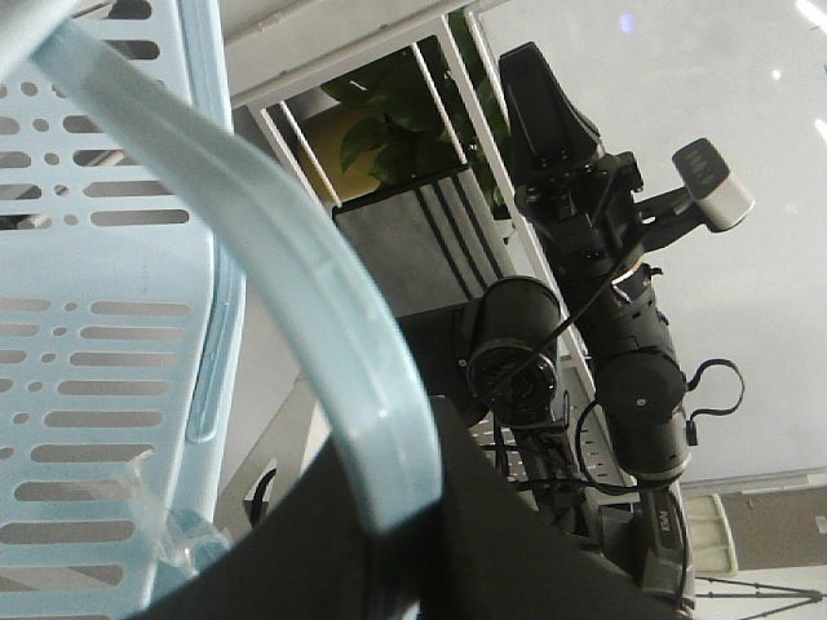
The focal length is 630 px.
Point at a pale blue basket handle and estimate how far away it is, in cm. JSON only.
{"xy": [309, 297], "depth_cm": 7.7}
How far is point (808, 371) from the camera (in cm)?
110.1
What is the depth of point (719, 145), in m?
0.95
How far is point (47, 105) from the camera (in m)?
0.28
